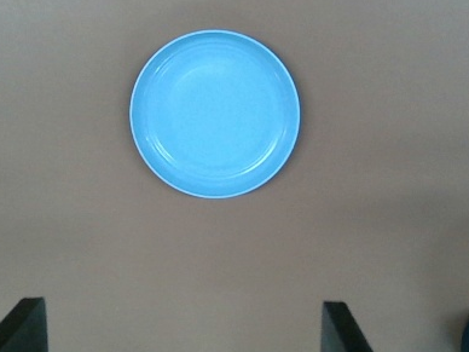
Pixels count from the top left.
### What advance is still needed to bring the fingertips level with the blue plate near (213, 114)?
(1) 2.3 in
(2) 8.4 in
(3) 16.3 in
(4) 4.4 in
3

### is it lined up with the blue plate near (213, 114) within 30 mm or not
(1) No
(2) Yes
1

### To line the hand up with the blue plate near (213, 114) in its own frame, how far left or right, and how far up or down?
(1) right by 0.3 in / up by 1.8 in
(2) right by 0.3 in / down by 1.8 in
1

